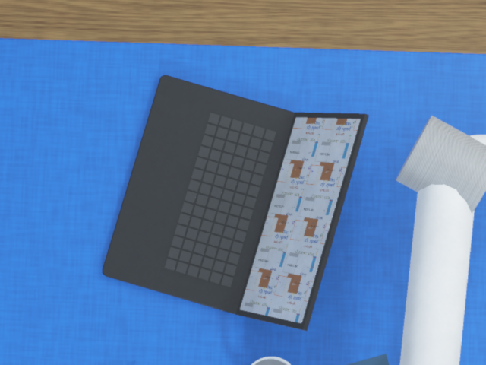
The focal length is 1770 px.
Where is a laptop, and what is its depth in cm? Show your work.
Position in the image: (234, 202)
Edge pixels: (203, 304), (261, 102)
Span in the image = √((261 − 203)² + (304 − 102)²) = 210 px
True span ≈ 34.1 cm
Distance from the camera = focal length × true span ÷ span in the image = 1770 × 34.1 ÷ 210 = 287.4 cm
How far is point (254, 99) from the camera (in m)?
2.891
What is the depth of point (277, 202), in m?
2.834
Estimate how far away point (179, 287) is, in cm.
284.4
